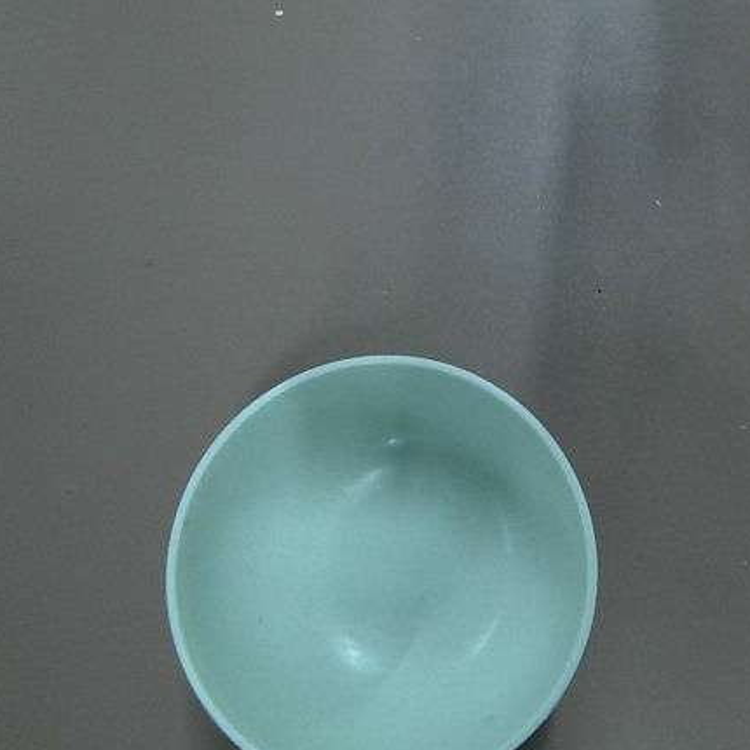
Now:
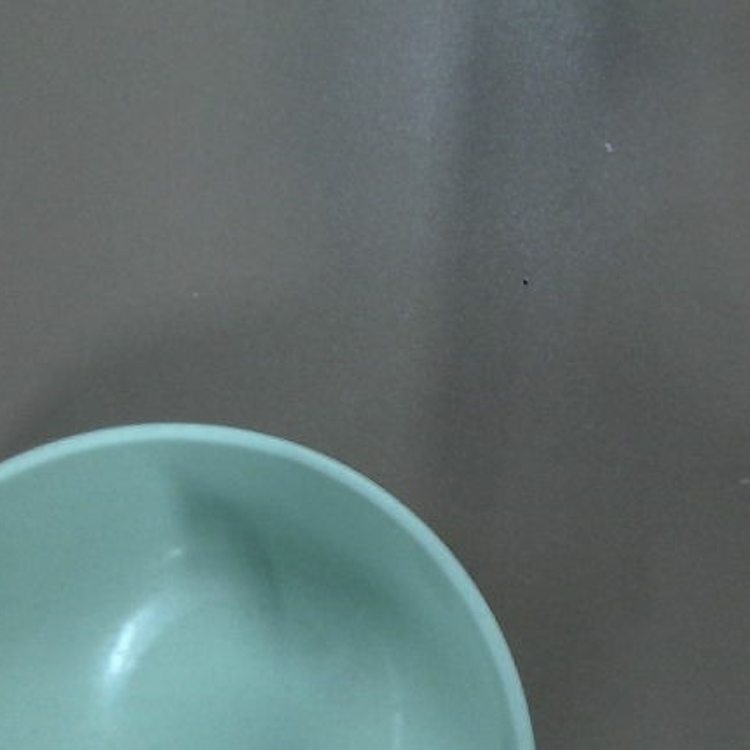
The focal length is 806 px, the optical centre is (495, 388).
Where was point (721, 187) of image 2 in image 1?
[734, 231]
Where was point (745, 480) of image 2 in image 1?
[744, 427]
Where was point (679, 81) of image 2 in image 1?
[708, 159]
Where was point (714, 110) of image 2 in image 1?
[731, 179]
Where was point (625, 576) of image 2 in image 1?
[659, 486]
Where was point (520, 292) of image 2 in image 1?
[595, 296]
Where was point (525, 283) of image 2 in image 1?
[599, 291]
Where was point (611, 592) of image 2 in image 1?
[649, 496]
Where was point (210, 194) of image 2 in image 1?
[395, 228]
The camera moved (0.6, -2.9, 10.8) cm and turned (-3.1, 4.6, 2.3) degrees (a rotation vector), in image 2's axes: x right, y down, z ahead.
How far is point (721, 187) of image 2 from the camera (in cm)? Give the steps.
In image 1: (734, 231)
Lens distortion: small
Corrected for the turn = (734, 231) rotated by (3.1, -4.6, -2.3) degrees = (660, 181)
Disparity in x = 660 - 721 = -61 px
Pixels from centre = 660 - 495 = 165 px
Depth = (focal length · move right - pixels from centre · move ahead) / disparity = (806 · 0.6 - 165 · 10.8) / (-61) = (483.6 - 1782) / (-61) = -1298.4 / (-61) = 21.3 cm
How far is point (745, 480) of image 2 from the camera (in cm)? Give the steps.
In image 1: (744, 427)
Lens distortion: small
Corrected for the turn = (744, 427) rotated by (3.1, -4.6, -2.3) degrees = (675, 374)
Disparity in y = 374 - 480 = -106 px
Pixels from centre = 374 - 388 = -14 px
Depth = (focal length · move down - pixels from centre · move ahead) / disparity = (806 · (-2.9) - (-14) · 10.8) / (-106) = (-2337.4 - (-151.2)) / (-106) = -2186.2 / (-106) = 20.6 cm
